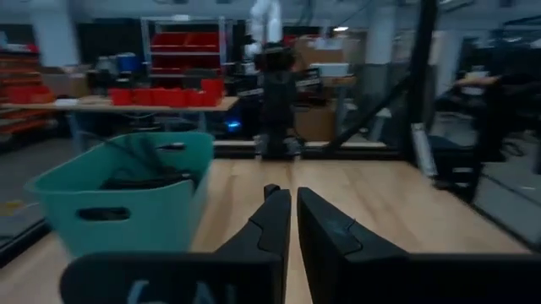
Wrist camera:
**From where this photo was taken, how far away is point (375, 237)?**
about 6.7 cm

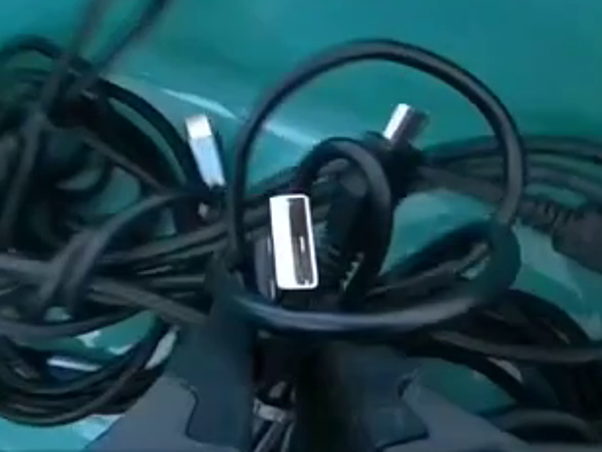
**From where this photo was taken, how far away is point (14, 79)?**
about 19.1 cm

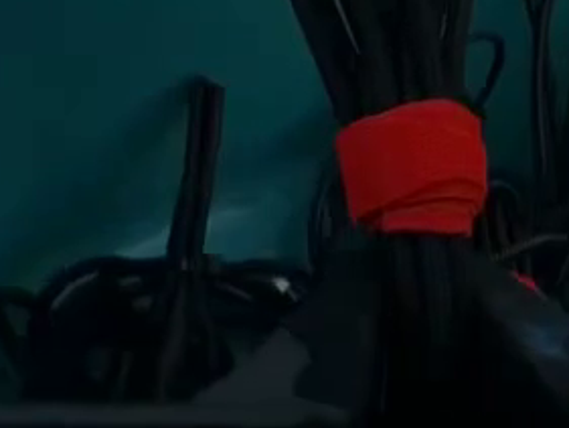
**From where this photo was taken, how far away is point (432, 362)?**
about 8.7 cm

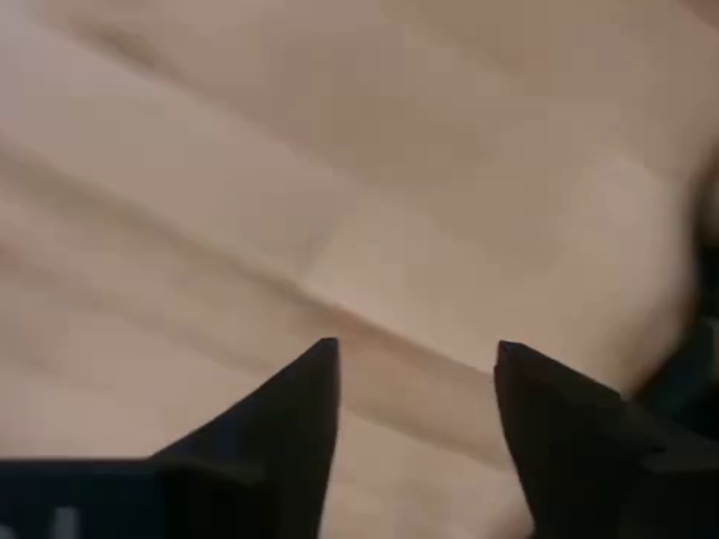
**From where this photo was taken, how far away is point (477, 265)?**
about 17.1 cm

